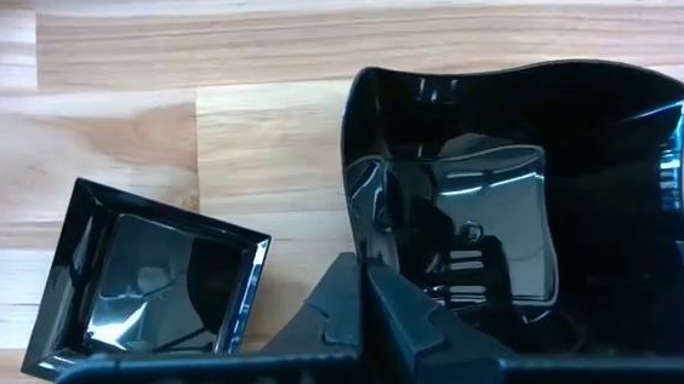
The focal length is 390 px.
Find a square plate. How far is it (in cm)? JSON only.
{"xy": [149, 292], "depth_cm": 13.0}
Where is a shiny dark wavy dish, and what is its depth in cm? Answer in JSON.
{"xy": [513, 165], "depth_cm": 13.0}
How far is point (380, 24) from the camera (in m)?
0.132
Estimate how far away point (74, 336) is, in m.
0.127
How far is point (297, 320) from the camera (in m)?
0.069
